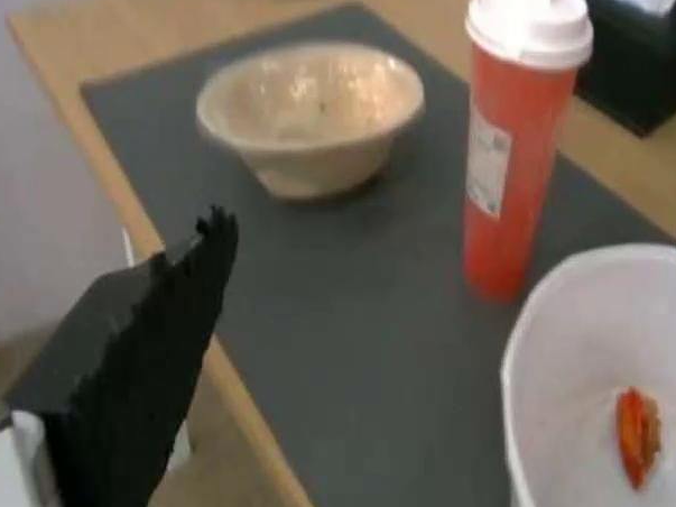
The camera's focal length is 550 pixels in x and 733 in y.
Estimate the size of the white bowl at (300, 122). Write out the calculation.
Real size: about 19.7 cm
Edges: (209, 135), (423, 105)
Size in the image = sqrt((423 - 209)^2 + (135 - 105)^2) = 216 px
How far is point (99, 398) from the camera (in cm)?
7.3
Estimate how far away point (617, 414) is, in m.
0.390
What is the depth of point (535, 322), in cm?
33.9
